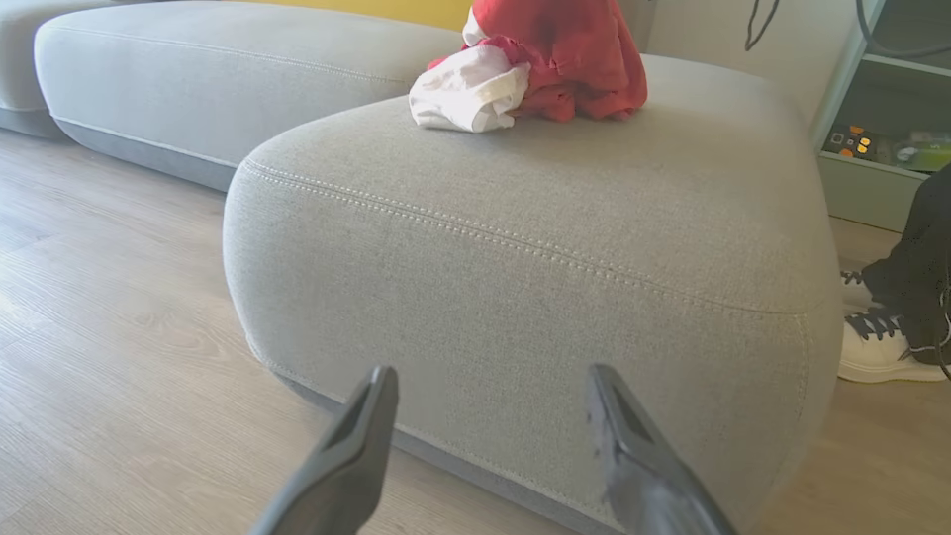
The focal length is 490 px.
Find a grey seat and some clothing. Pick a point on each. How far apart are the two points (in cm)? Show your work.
Grey seat: pixel (518, 228), depth ~ 36.6 cm
Clothing: pixel (558, 49), depth ~ 43.5 cm
Offset in the image plane ~ 18.0 cm
Depth offset = 43.5 - 36.6 = 6.9 cm
Total distance = sqrt(offset in the image plane**2 + depth offset**2) = sqrt(18.0**2 + 6.9**2) = 19.3 cm
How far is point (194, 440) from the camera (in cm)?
59.3
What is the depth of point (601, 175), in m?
0.403
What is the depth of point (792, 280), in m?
0.338
